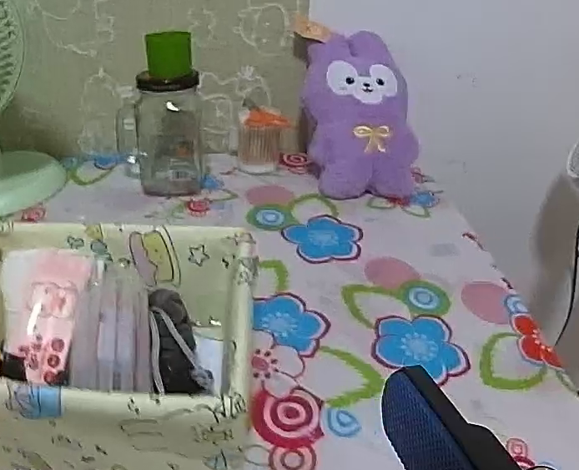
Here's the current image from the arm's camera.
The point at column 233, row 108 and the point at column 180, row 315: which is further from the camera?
the point at column 233, row 108
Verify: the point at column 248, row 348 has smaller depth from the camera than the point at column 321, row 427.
yes
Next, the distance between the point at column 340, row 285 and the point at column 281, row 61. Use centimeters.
35.1 centimetres
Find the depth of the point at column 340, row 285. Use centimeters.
45.9 centimetres
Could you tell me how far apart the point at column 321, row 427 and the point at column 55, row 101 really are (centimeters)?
57.1 centimetres
